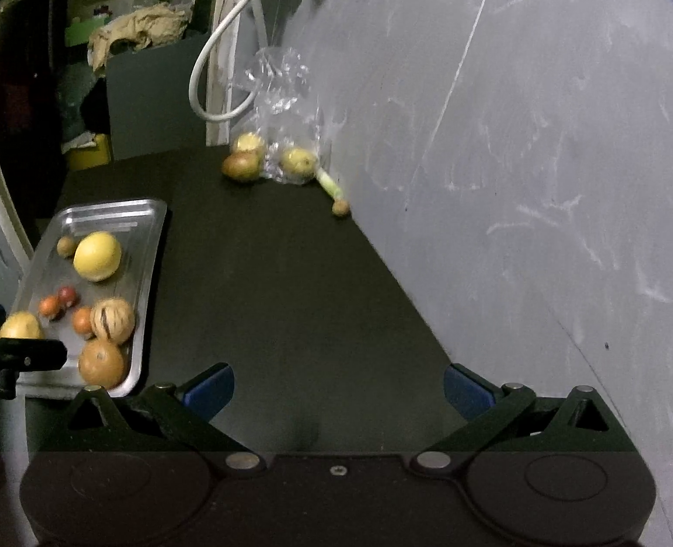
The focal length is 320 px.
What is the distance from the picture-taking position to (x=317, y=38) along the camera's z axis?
48.2 centimetres

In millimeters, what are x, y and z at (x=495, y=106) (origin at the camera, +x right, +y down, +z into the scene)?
(143, -153, 243)

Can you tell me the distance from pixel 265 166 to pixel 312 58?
9.17 inches

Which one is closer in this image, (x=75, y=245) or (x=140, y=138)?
(x=75, y=245)

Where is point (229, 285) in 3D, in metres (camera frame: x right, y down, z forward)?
(-0.126, 0.014, 0.369)

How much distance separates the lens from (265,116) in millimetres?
482

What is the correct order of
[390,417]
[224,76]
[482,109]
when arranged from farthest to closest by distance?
[224,76]
[390,417]
[482,109]

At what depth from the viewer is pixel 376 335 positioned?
0.366 meters

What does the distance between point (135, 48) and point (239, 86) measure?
101.6 cm

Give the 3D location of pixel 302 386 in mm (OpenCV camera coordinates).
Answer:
(-34, 111, 305)

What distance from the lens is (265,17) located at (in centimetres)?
60.8

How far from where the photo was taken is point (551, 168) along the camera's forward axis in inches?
8.35

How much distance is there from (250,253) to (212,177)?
0.640 ft

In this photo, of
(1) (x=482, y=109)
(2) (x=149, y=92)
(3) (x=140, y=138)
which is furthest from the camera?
(3) (x=140, y=138)

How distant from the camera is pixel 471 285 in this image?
1.055ft

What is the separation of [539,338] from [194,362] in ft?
1.089

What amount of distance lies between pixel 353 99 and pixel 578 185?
0.348 meters

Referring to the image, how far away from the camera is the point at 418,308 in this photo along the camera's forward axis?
1.332 ft

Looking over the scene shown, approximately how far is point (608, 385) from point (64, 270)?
61.2cm

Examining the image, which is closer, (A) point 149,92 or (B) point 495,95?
(B) point 495,95

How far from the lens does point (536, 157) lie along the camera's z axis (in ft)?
0.729

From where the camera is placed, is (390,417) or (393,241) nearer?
(390,417)

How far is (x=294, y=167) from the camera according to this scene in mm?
513
